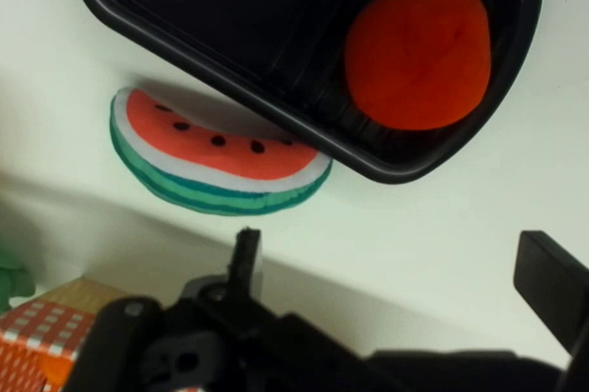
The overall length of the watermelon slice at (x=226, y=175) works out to 11.8 cm.
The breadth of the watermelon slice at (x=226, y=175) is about 4.6 cm.
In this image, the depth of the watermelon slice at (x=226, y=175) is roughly 25.8 cm.
